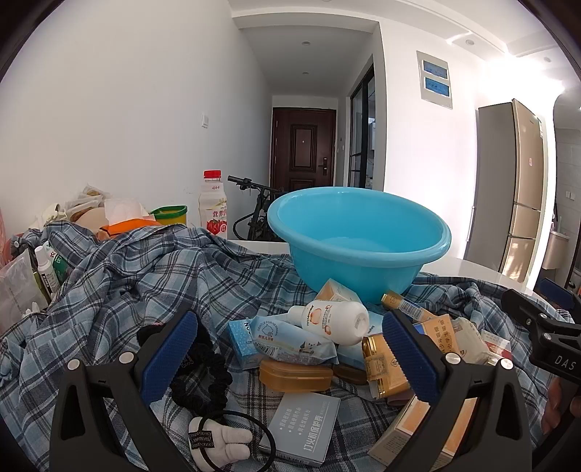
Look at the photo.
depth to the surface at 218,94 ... 134 cm
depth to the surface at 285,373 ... 15 cm
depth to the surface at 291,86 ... 317 cm
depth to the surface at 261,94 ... 266 cm
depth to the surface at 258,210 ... 149 cm
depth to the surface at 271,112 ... 373 cm
